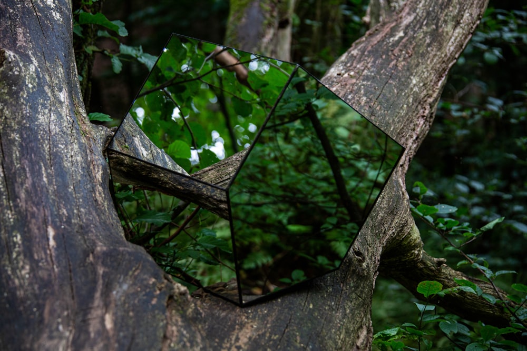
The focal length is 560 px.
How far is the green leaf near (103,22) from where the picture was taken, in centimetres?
about 95.9 cm
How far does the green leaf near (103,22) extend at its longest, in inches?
about 3.5 in
